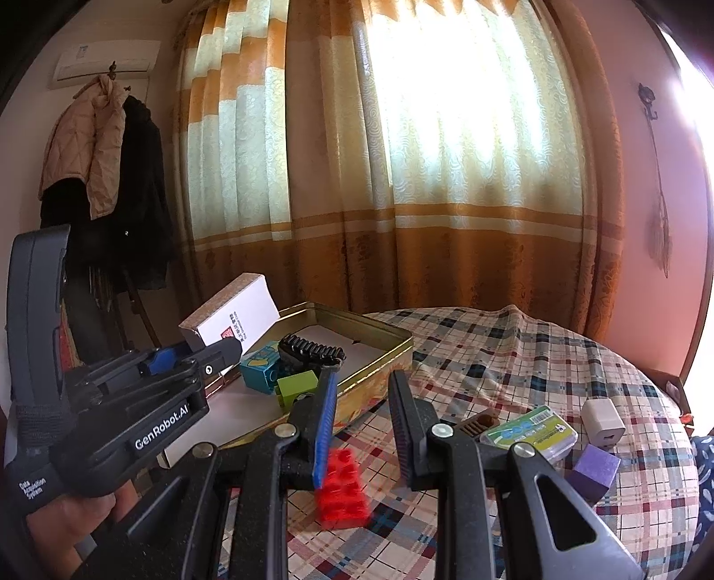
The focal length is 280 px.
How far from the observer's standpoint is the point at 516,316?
0.39 meters

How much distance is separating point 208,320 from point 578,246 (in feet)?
2.33

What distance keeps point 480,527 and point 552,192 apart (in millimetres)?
759

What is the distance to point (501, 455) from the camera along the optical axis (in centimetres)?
6.6

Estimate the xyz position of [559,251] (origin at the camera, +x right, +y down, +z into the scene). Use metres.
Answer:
(0.492, -0.138, 0.536)

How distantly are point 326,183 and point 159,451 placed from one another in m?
0.80

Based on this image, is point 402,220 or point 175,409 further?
point 402,220

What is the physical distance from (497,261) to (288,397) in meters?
0.60

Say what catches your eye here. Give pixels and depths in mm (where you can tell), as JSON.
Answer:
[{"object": "checked tablecloth", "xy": [513, 357], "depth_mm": 316}, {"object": "red brick", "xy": [342, 491]}]

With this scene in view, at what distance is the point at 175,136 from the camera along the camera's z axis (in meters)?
1.10

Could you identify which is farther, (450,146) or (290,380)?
(450,146)

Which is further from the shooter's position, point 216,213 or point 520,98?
point 216,213

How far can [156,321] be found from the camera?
1.37m

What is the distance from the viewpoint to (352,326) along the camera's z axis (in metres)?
0.39

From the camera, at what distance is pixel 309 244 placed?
31.23 inches

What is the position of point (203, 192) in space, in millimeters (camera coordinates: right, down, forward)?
(-806, -589, 1152)

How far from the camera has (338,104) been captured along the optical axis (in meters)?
0.68

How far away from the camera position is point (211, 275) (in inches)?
50.92
